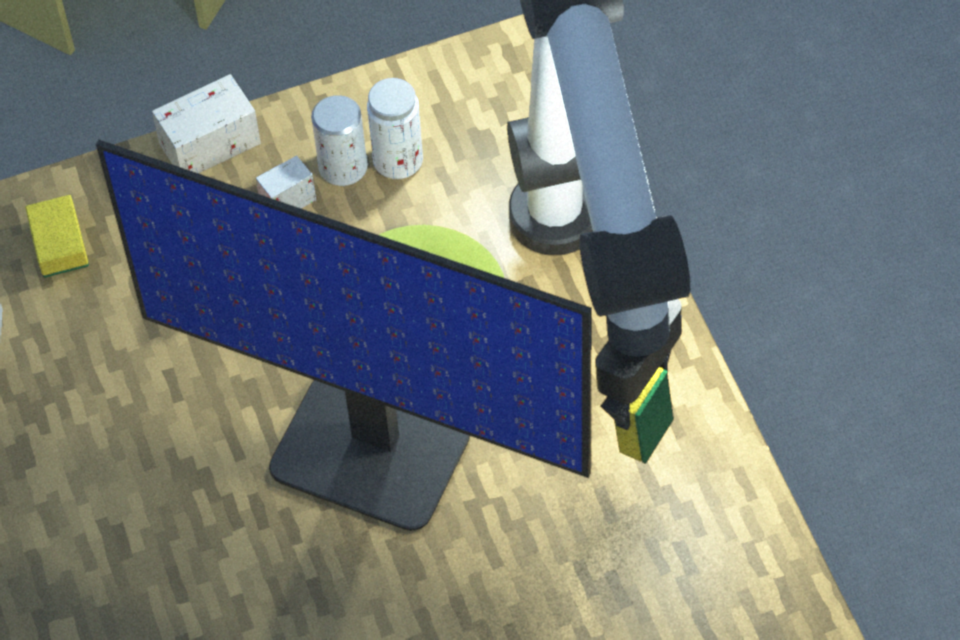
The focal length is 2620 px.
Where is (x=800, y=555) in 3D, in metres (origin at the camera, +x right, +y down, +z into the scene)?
(0.393, 0.289, 3.207)

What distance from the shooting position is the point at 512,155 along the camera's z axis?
11.058 ft

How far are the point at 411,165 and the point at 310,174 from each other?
5.51 inches

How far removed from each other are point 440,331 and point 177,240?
33.5 centimetres

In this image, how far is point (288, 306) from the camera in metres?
3.065

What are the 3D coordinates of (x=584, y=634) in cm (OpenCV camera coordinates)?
(12.6, 38.0, 316.0)

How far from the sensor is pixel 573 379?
2.928 metres

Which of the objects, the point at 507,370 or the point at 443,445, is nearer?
the point at 507,370

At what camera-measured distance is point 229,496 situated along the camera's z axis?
3.278 m

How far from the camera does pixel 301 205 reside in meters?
3.501

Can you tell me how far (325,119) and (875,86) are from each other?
1436 mm

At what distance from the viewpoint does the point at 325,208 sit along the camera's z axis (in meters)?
3.506

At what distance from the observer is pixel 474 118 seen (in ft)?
11.735

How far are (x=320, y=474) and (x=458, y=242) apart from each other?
38.2 cm

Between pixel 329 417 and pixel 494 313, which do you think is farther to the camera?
pixel 329 417

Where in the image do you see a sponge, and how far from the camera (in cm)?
[647, 419], 306.8 cm

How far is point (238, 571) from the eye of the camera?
10.569 feet

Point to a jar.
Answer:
(394, 128)

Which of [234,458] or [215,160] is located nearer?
[234,458]
